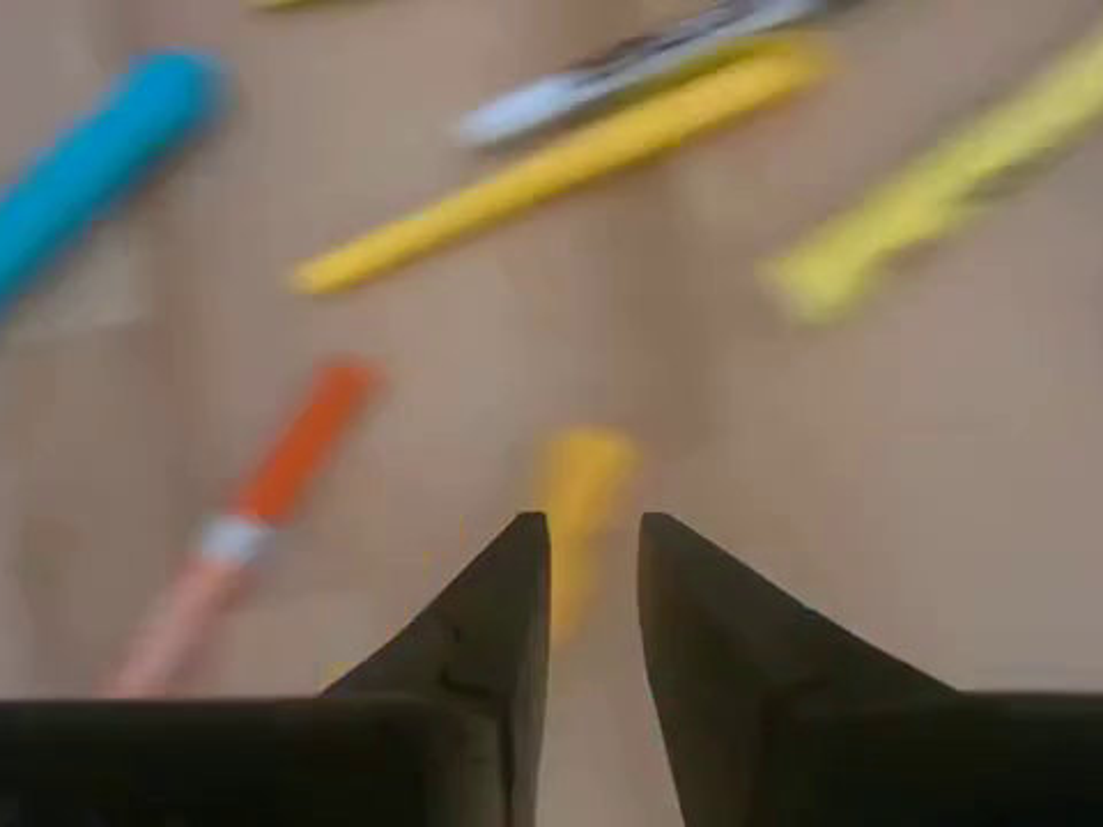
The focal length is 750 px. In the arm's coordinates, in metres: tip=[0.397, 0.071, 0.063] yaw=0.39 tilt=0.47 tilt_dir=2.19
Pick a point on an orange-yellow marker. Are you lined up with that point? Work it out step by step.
Orange-yellow marker: at (580, 497)
Going straight down, the gripper lands at: (606, 523)
Gap right in the picture ≈ -0.006 m
Gap up in the picture ≈ 0.006 m
Picture right, in the arm's axes = (cos(yaw), sin(yaw)) = (cos(0.39), sin(0.39)) = (0.925, 0.380)
Picture up, in the arm's axes = (-sin(yaw), cos(yaw)) = (-0.380, 0.925)
Move = gap right × picture right + gap up × picture up = -0.006 × (0.925, 0.380) + 0.006 × (-0.380, 0.925) = (-0.008, 0.003) m
Target = tip + move = (0.397, 0.071) + (-0.008, 0.003) = (0.389, 0.074) m
Length of the move = √((-0.008)² + 0.003²) = 0.009 m
Lined up (within 0.02 m)? 0.009 < 0.02, so yes
